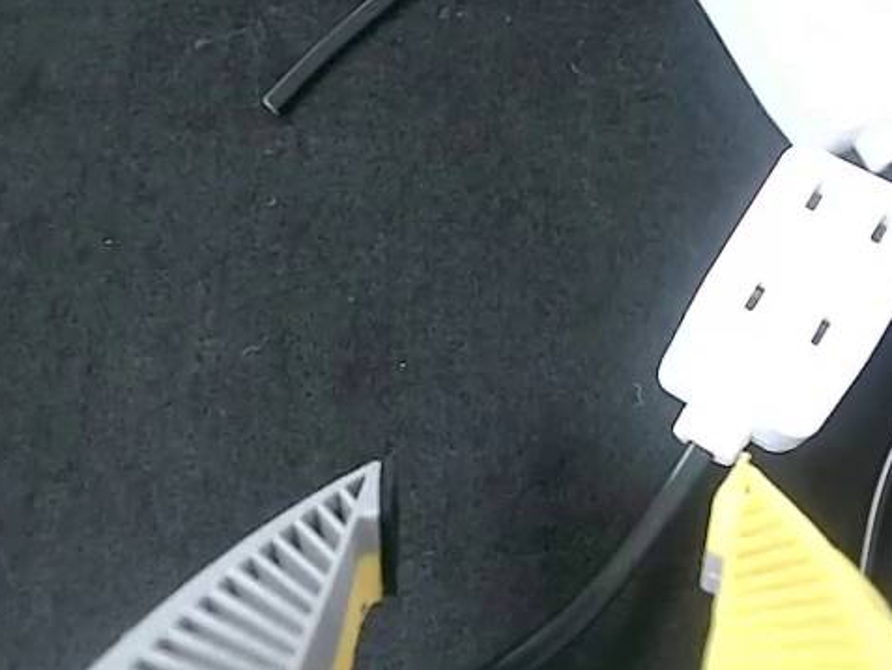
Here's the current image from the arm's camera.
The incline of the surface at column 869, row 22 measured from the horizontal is 13°.
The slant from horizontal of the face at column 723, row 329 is 17°.
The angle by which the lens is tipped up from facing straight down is 19°.
